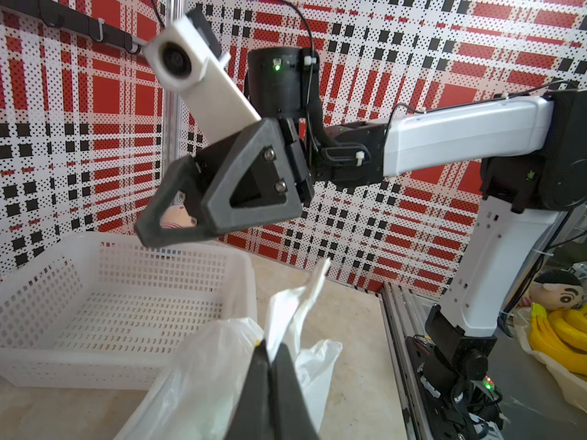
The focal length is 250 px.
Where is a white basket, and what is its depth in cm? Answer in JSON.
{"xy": [85, 319], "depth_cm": 43.3}
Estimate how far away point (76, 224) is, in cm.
58.0
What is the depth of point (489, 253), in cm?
33.7
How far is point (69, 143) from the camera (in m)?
0.512
